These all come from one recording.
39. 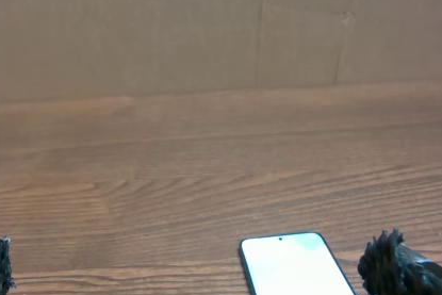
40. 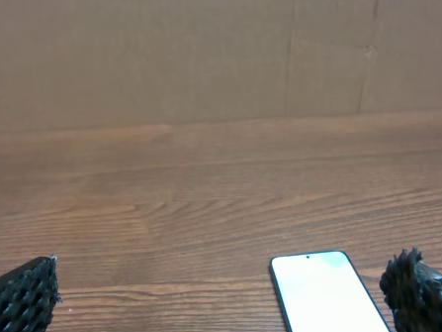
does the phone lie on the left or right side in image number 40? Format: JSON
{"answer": "right"}
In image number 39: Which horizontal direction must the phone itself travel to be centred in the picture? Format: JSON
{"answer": "left"}
